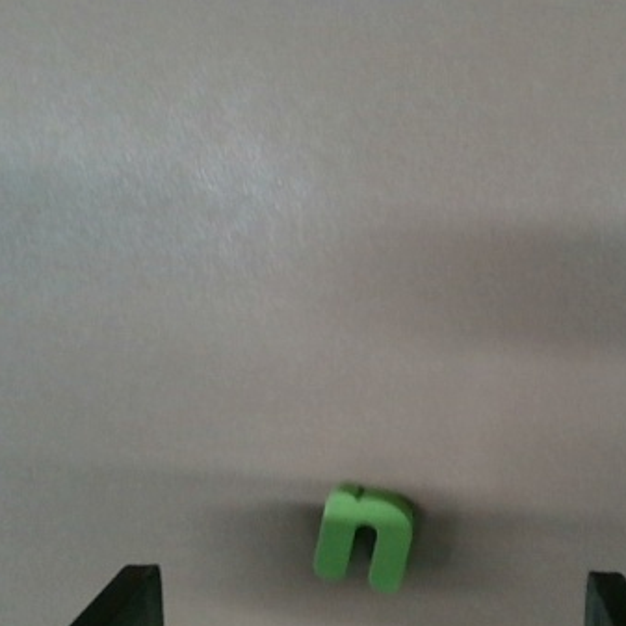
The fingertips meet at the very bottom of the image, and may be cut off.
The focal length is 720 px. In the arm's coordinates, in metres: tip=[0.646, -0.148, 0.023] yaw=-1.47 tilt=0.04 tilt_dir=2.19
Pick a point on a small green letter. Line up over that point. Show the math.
Small green letter: at (353, 506)
Going straight down, the gripper lands at: (382, 565)
Error right in the picture: about -0.007 m
Error up in the picture: about 0.016 m
Picture right, in the arm's axes = (cos(yaw), sin(yaw)) = (cos(-1.47), sin(-1.47)) = (0.101, -0.995)
Picture up, in the arm's axes = (-sin(yaw), cos(yaw)) = (0.995, 0.101)
Move = error right * picture right + error up * picture up = -0.007 * (0.101, -0.995) + 0.016 * (0.995, 0.101) = (0.015, 0.009) m
Goal = tip + move = (0.646, -0.148) + (0.015, 0.009) = (0.661, -0.139) m
Length of the move = sqrt(0.015^2 + 0.009^2) = 0.017 m
Already lined up (within 0.02 m)? 0.017 < 0.02, so yes
